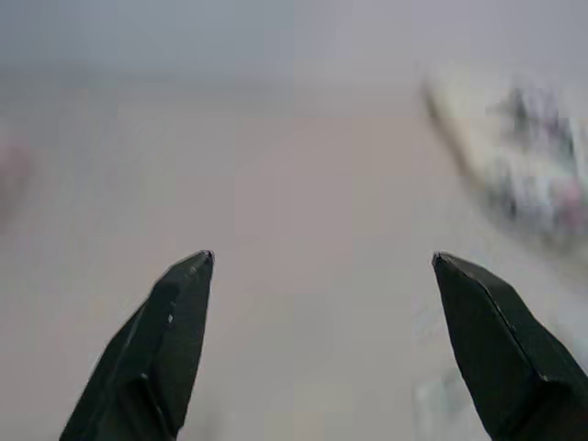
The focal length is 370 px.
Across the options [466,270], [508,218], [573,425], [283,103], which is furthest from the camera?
[283,103]

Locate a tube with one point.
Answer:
(436, 396)

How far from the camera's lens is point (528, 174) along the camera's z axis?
2.202 feet

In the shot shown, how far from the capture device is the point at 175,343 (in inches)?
3.03

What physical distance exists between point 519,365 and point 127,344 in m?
0.073

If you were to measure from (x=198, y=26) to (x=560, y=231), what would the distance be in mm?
853

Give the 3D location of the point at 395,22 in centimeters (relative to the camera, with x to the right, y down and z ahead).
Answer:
(24.7, -46.9, 89.5)

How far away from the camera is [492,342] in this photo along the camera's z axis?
0.255 ft

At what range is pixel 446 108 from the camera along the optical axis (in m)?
0.842

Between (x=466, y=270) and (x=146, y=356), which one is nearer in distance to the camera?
(x=146, y=356)

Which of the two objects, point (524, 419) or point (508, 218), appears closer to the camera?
point (524, 419)

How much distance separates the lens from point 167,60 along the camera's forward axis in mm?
887

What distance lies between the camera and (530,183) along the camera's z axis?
2.208 ft

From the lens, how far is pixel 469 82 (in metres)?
0.881

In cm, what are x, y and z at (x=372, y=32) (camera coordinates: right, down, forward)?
(19.4, -45.0, 90.6)

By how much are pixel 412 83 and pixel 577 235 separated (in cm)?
51.9

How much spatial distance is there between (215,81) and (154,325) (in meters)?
0.861

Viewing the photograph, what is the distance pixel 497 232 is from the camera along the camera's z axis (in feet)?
2.036
